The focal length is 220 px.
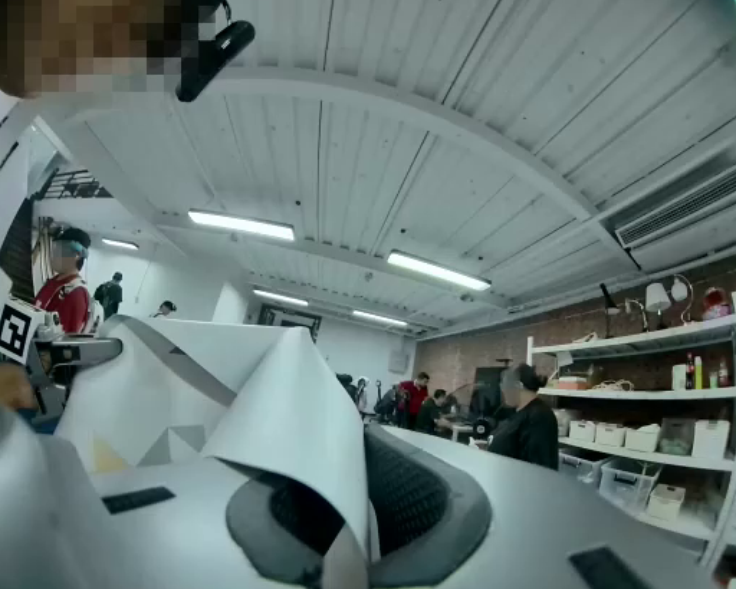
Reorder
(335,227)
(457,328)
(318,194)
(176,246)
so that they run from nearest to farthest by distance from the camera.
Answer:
(318,194) < (335,227) < (176,246) < (457,328)

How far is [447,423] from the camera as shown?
2.887 metres

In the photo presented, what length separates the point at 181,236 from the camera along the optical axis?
3.127 m

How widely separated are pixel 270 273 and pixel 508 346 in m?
4.675

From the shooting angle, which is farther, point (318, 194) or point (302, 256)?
point (302, 256)

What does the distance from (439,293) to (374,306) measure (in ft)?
5.268

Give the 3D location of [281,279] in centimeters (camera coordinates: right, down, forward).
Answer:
(-190.5, -35.5, 458.9)

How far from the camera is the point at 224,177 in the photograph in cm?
190.4

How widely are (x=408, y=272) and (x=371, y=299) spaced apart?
1.949 metres

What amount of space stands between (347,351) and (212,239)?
3699mm

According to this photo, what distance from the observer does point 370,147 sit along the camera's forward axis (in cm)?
149.6

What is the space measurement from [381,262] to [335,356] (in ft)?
9.678

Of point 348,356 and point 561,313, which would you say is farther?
point 348,356

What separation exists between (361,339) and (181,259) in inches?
171.77

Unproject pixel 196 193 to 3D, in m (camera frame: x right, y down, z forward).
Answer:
(-2.055, -1.284, 2.130)

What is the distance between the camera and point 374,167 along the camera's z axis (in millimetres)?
1673

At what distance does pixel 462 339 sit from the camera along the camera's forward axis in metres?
4.391

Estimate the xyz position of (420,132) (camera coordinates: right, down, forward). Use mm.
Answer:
(356, -1113, 1312)

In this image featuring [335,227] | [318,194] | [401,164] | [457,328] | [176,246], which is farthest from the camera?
[457,328]

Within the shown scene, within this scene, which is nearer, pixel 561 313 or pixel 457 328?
pixel 561 313

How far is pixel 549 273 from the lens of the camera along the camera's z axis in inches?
91.67

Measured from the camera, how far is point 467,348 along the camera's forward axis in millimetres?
4111

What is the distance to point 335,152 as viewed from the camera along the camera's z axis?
62.47 inches
